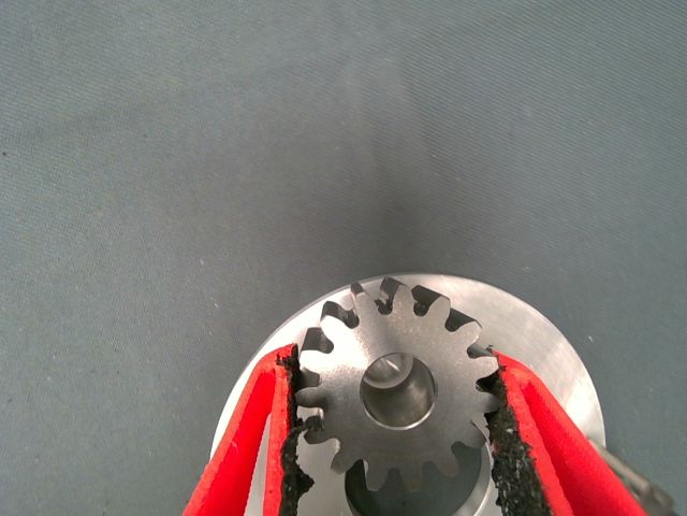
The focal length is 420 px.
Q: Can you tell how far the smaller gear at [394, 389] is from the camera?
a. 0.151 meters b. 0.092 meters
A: b. 0.092 meters
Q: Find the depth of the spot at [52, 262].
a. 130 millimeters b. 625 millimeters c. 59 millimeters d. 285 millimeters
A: a. 130 millimeters
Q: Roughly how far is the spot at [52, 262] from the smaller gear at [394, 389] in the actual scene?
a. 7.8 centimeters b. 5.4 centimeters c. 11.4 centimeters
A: c. 11.4 centimeters
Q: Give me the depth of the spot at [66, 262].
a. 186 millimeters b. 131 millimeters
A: b. 131 millimeters
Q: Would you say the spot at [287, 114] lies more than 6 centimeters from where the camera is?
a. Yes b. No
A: a. Yes
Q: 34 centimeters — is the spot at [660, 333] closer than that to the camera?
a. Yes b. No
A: a. Yes
